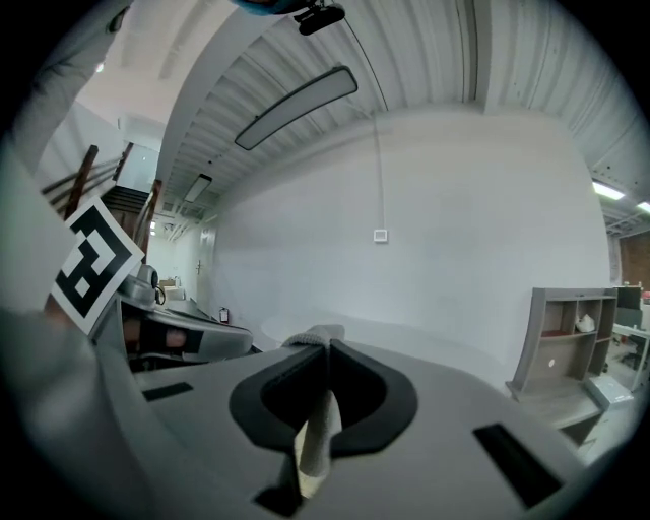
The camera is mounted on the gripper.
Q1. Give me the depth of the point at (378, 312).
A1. 98.5 centimetres

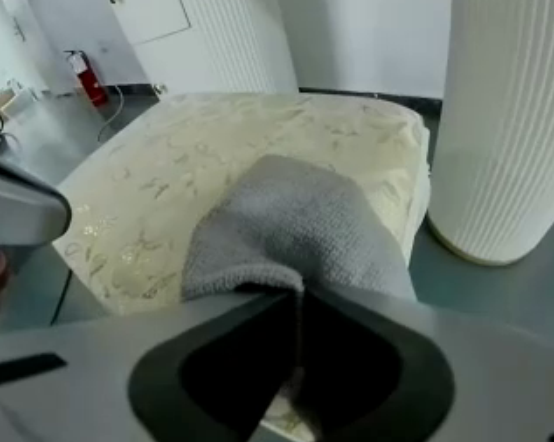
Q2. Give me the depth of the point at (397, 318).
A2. 8.1 centimetres

